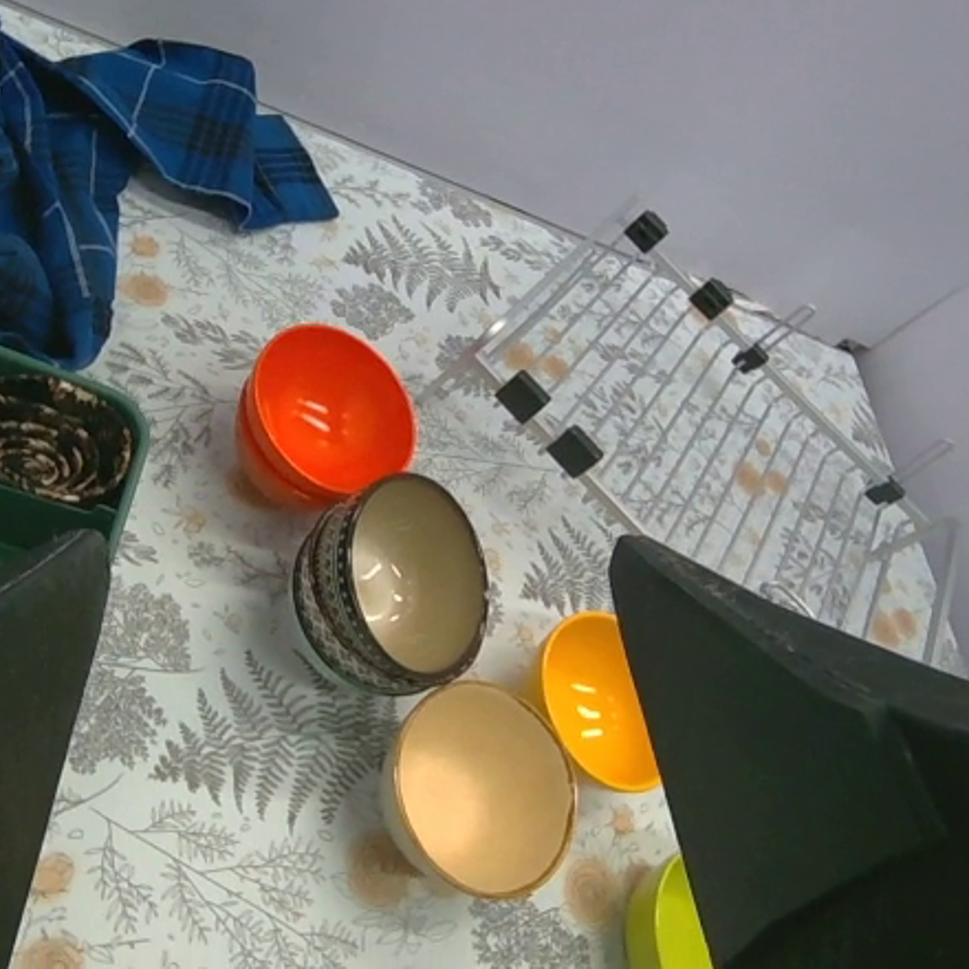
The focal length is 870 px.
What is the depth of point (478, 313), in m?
0.743
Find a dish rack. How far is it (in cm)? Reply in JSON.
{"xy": [659, 390], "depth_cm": 80.4}
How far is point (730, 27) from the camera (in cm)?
70.4
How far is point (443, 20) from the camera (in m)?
0.698
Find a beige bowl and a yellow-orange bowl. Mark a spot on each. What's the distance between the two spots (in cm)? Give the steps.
Beige bowl: at (478, 798), depth: about 50.6 cm
Yellow-orange bowl: at (586, 681), depth: about 56.4 cm
Gap across the image: about 9.4 cm
Depth gap = 56.4 - 50.6 = 5.8 cm
Distance = sqrt(gap across the image^2 + depth gap^2) = sqrt(9.4^2 + 5.8^2) = 11.0 cm
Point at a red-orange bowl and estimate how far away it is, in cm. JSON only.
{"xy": [331, 417], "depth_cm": 54.4}
